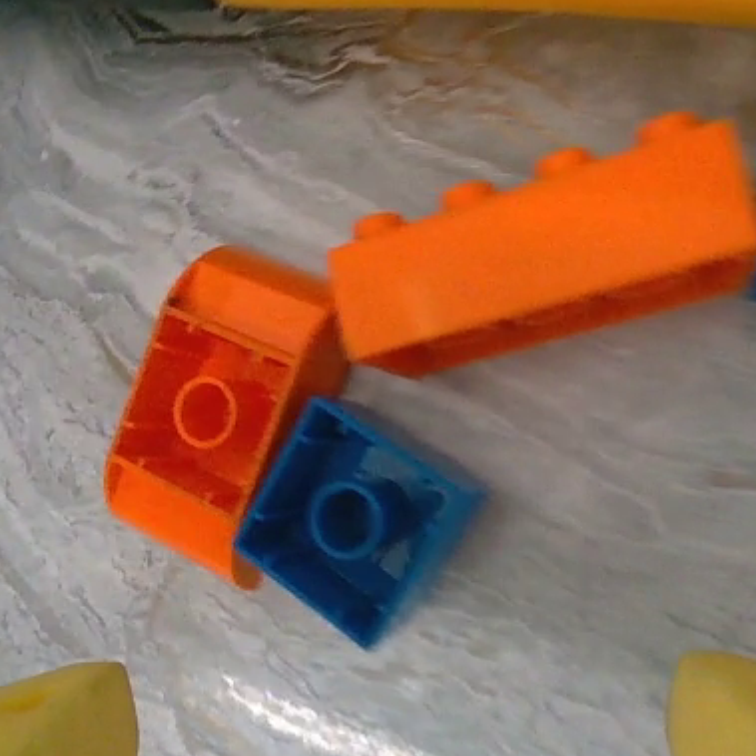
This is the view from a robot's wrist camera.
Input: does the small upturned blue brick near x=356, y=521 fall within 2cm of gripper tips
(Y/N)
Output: N
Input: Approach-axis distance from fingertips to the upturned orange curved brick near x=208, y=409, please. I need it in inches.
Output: 2.5
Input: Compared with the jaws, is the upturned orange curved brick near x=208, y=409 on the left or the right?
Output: left
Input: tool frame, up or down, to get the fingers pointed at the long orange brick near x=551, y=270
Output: up
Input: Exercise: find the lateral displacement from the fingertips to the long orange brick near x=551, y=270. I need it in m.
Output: right 0.022
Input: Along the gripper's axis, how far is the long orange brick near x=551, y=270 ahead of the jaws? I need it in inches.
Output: 1.7
